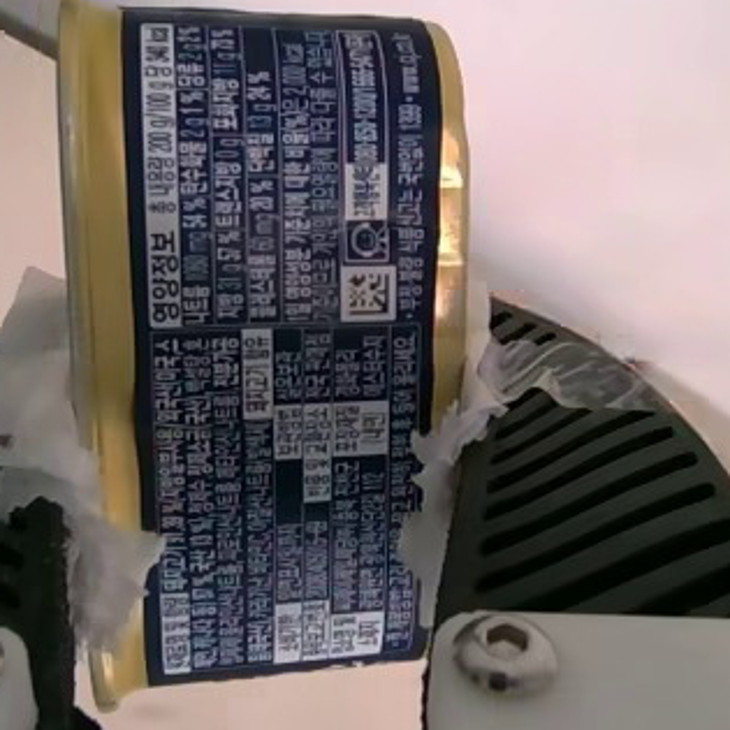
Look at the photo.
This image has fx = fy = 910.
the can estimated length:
0.08 metres
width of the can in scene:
0.05 metres
